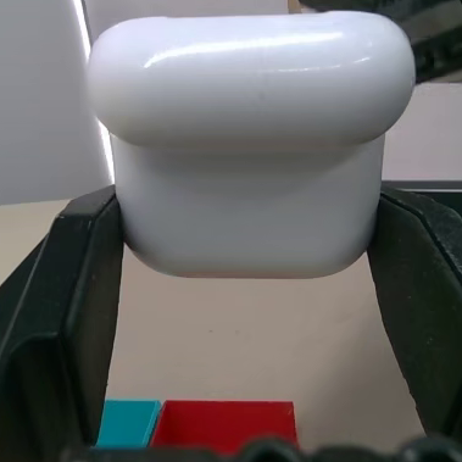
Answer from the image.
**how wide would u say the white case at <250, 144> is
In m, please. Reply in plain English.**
Roughly 0.046 m.

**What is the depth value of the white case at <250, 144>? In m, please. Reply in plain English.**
Around 0.075 m.

